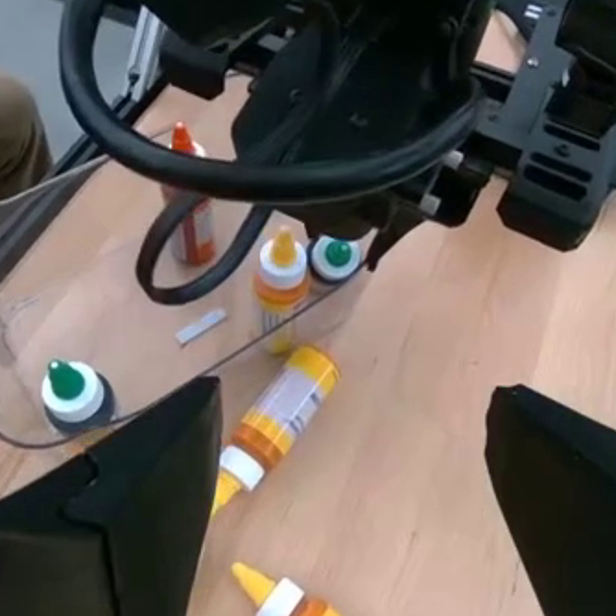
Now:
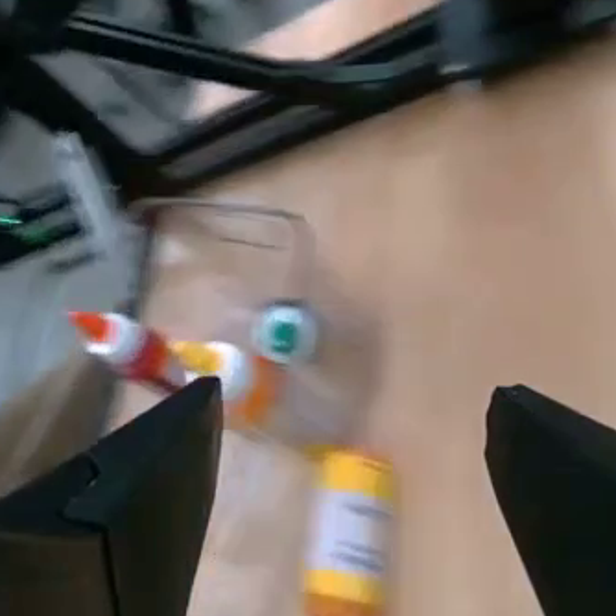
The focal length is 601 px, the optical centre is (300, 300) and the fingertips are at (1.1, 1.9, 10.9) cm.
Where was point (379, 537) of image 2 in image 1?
[306, 411]
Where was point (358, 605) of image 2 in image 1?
[273, 448]
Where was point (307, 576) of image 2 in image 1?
[244, 412]
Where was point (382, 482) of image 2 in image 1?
[328, 380]
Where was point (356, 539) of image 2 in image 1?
[291, 407]
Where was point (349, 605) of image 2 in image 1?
[267, 445]
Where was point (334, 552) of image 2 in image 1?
[272, 408]
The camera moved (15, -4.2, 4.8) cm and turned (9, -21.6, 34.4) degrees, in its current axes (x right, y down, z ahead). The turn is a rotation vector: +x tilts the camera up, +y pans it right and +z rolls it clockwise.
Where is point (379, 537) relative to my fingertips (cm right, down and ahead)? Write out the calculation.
In image 1: (306, 411)
Lens distortion: small
With the camera's turn undone = (306, 411) rotated by (-9, 21.6, -34.4) degrees = (641, 424)
Parallax in x = 641 − 379 = 262 px
Pixels from centre = 641 − 300 = 341 px
Depth = (focal length × move right − pixels from centre × move ahead) / parallax = (601 × 15 − 341 × 4.8) / 262 = (9015 − 1636.8) / 262 = 7378.2 / 262 = 28.2 cm
Right of the camera = (x − centre x) × depth / focal length = (379 − 300) × 28.2 / 601 = 3.7 cm
Down from the camera = (y − centre y) × depth / focal length = (537 − 300) × 28.2 / 601 = 11.1 cm
Offset = (right, down, depth) − fingertips = (3.7, 11.1, 28.2) − (1.1, 1.9, 10.9) = (2.6, 9.2, 17.3) cm
Would the fingertips close on that exact spot? no
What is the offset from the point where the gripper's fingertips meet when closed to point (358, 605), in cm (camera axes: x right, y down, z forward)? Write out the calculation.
In image 1: (273, 448)
Lens distortion: small
With the camera's turn undone = (273, 448) rotated by (-9, 21.6, -34.4) degrees = (634, 481)
Parallax in x = 634 − 358 = 276 px
Pixels from centre = 634 − 300 = 334 px
Depth = (focal length × move right − pixels from centre × move ahead) / parallax = (601 × 15 − 334 × 4.8) / 276 = (9015 − 1603.2) / 276 = 7411.8 / 276 = 26.9 cm
Right of the camera = (x − centre x) × depth / focal length = (358 − 300) × 26.9 / 601 = 2.6 cm
Down from the camera = (y − centre y) × depth / focal length = (605 − 300) × 26.9 / 601 = 13.7 cm
Offset = (right, down, depth) − fingertips = (2.6, 13.7, 26.9) − (1.1, 1.9, 10.9) = (1.5, 11.8, 16.0) cm
Would the fingertips close on that exact spot? no
